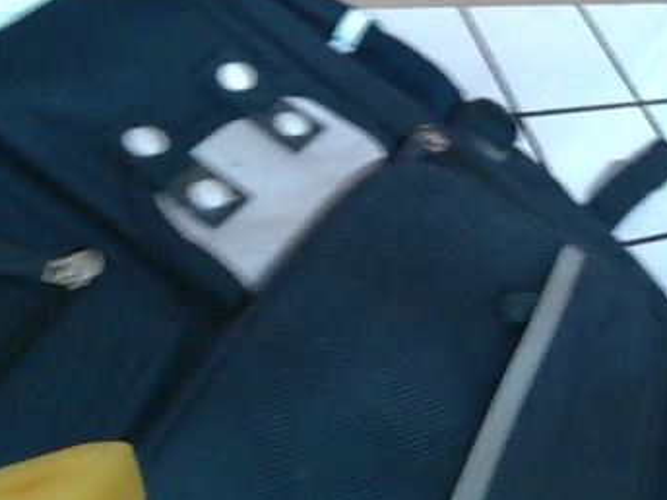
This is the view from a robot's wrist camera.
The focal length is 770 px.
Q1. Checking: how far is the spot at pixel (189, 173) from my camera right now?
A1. 31.5 centimeters

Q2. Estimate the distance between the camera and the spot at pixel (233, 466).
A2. 25.5 centimeters

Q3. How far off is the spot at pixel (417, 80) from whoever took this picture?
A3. 39.4 centimeters

